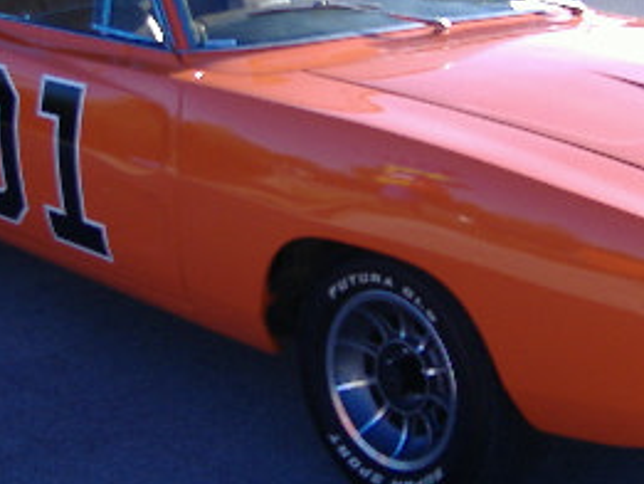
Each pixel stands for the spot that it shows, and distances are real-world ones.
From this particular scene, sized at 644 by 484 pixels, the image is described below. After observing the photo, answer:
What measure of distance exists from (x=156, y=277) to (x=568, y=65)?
51.3 inches

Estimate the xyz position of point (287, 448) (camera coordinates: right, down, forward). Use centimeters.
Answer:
(-9, 57, 422)

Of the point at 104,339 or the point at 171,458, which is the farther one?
the point at 104,339

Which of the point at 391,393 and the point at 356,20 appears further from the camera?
the point at 356,20

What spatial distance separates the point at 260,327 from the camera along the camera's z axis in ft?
13.2

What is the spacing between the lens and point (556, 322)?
129 inches

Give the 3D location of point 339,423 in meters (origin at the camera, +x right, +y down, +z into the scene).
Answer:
(0.05, 0.46, 3.90)

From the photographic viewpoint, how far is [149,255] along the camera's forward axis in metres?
4.25

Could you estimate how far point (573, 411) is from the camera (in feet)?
10.9

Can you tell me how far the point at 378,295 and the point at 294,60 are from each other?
0.89 metres

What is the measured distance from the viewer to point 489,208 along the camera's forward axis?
3350 millimetres

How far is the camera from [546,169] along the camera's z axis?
338 centimetres

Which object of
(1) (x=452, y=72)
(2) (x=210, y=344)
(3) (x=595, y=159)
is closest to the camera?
(3) (x=595, y=159)

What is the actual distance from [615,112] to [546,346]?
788 mm

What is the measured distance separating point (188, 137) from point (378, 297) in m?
0.74

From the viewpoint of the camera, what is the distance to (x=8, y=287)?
17.9 feet

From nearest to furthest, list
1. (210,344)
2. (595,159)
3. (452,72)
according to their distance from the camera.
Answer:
(595,159) → (452,72) → (210,344)

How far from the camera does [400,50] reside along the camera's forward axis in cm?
438

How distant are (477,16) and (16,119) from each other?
1456mm

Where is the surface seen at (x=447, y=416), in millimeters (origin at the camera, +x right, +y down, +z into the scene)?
(304, 418, 3658)

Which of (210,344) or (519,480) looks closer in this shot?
(519,480)

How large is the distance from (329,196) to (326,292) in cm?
27

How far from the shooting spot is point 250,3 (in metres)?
4.46
